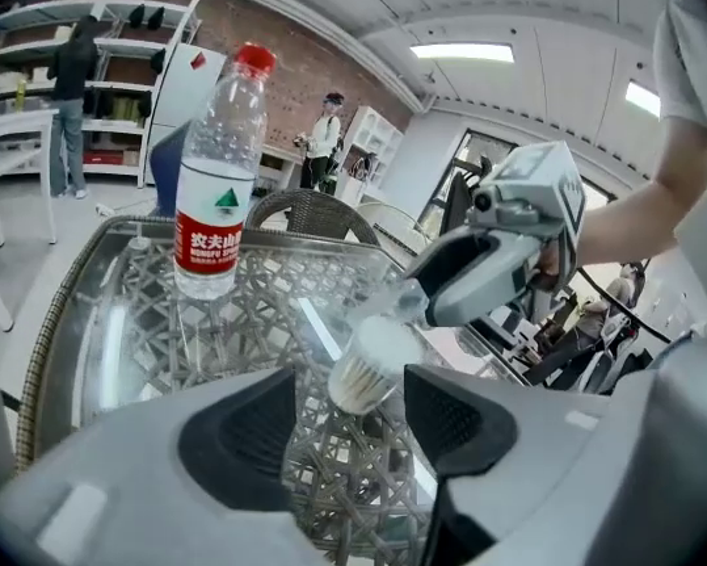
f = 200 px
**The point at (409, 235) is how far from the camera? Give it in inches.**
151.0 in.

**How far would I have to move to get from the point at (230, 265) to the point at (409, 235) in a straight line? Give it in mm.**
3977 mm.

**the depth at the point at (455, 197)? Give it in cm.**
66.7 cm.

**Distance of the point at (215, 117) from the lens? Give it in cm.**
9.6 cm.

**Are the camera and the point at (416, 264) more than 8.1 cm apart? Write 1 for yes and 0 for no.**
1

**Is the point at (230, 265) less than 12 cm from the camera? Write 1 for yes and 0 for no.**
0

